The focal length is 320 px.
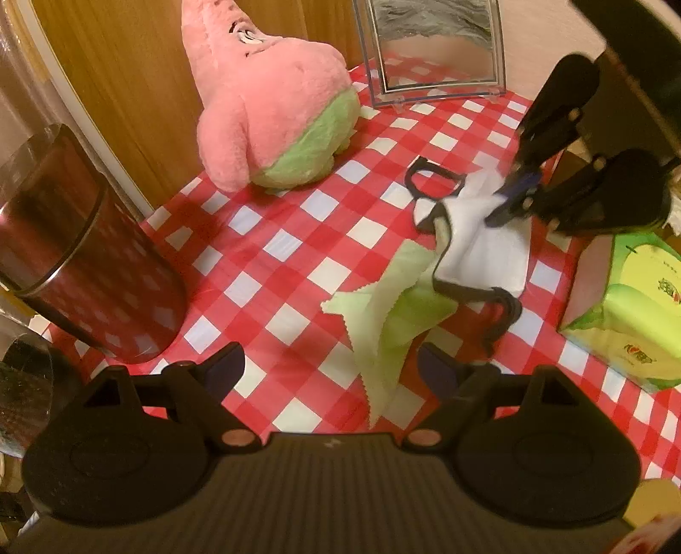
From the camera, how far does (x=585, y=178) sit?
0.436 ft

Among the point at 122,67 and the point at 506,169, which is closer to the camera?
the point at 122,67

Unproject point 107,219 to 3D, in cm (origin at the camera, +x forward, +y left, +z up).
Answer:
(17.5, 15.2, 3.7)

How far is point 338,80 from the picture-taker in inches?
9.87

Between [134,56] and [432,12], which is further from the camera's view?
[432,12]

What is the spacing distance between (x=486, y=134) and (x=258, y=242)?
304 mm

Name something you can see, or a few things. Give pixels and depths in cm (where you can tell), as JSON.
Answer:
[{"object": "green tissue pack", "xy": [630, 311]}, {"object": "dark red glass jar", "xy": [85, 255]}, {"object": "pale green cloth", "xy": [391, 315], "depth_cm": 23.2}, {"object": "white face mask", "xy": [481, 243]}, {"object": "standing mirror", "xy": [434, 47]}, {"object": "red checked tablecloth", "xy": [298, 238], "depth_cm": 29.2}]

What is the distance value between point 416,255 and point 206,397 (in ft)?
0.725

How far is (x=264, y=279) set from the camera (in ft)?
0.906

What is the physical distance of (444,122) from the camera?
1.164ft

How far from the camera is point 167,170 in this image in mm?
322

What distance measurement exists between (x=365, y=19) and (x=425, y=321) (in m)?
0.348

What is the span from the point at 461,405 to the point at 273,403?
0.184 m

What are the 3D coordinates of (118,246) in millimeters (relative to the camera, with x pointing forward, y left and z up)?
(189, 150, 19)

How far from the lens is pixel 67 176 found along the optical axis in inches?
5.41

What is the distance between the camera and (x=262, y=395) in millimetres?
228

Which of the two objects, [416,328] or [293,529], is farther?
[416,328]

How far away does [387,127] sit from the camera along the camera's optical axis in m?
0.357
